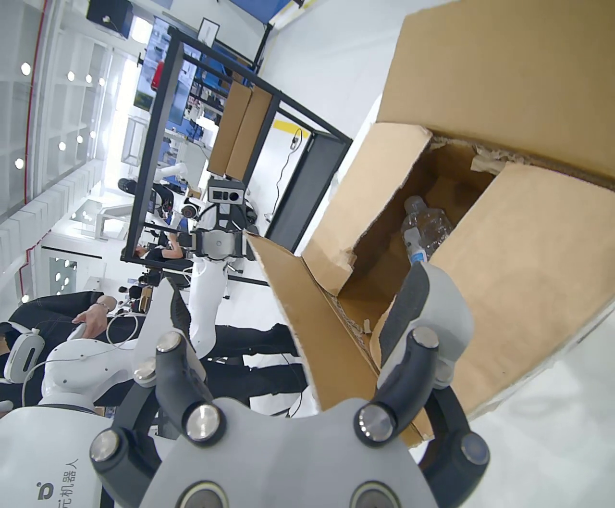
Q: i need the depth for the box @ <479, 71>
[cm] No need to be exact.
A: Around 19 cm.
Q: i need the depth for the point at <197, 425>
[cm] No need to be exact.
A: Around 6 cm.
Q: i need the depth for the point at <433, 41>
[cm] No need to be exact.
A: Around 23 cm.
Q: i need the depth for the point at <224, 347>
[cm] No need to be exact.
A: Around 97 cm.
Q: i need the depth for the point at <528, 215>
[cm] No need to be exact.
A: Around 16 cm.
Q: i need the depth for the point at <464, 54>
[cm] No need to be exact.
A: Around 20 cm.
